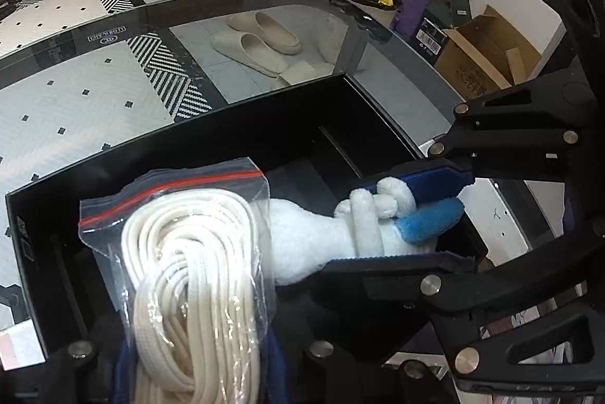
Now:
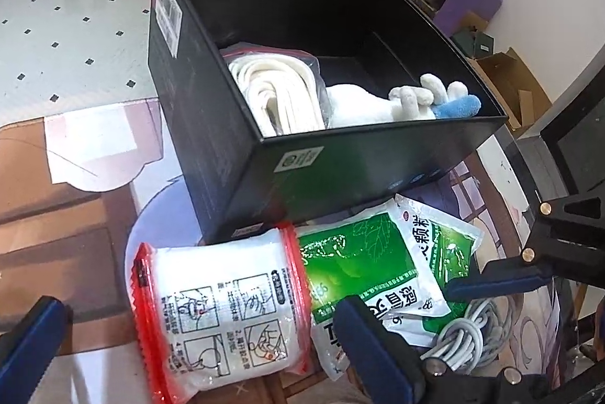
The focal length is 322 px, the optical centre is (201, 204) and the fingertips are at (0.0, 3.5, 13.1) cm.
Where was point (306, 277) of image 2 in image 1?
out of view
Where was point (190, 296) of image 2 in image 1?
out of view
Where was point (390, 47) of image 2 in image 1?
[340, 147]
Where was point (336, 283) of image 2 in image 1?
out of view
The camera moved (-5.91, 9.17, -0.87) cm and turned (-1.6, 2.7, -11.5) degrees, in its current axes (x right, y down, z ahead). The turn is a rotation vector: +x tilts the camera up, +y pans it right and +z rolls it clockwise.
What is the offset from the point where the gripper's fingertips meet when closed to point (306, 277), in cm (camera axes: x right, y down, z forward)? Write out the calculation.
Same point in image 1: out of view, so can't triangulate
Depth ≈ 12.6 cm
Right of the camera ≈ 4.4 cm
Down from the camera ≈ 3.0 cm
From the fingertips = (right, down, depth) - fingertips = (4.4, 3.0, 12.6) - (0.0, 3.5, 13.1) = (4.4, -0.5, -0.5) cm
Would the fingertips close on that exact spot? maybe
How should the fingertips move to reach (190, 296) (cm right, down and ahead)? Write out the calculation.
Same point in image 1: out of view, so can't triangulate
Depth ≈ 10.3 cm
Right of the camera = (x - centre x) · depth / focal length = (190 - 201) · 10.3 / 322 = -0.4 cm
Down from the camera = (y - centre y) · depth / focal length = (296 - 204) · 10.3 / 322 = 2.9 cm
From the fingertips = (right, down, depth) - fingertips = (-0.4, 2.9, 10.3) - (0.0, 3.5, 13.1) = (-0.4, -0.6, -2.8) cm
Would the fingertips close on that exact spot? maybe
